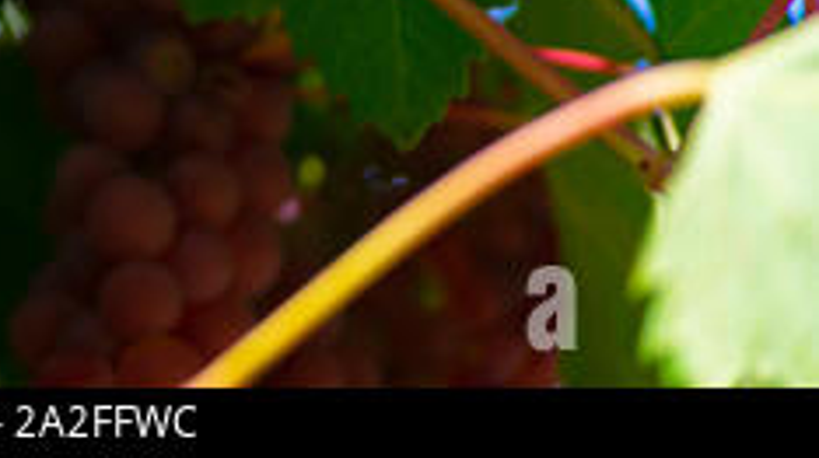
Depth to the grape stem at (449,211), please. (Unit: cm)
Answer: approx. 47.0 centimeters
